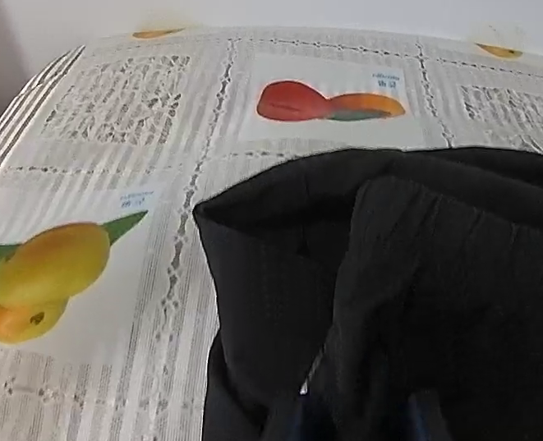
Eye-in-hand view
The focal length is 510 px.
Input: Quick sanity check: pixel (68, 167) more than 10 cm out from the camera?
Output: Yep
Input: How far does pixel (100, 322) lie from the point of view of this shot?
Output: 18.1 cm
Input: How much distance lies between pixel (531, 79) and pixel (125, 404), point to point?
Output: 32.0 cm
Input: How far off is pixel (68, 167) from pixel (100, 322)?
Output: 10.0 cm
Input: At what distance from the camera does pixel (115, 45) appear?
Output: 34.1 cm
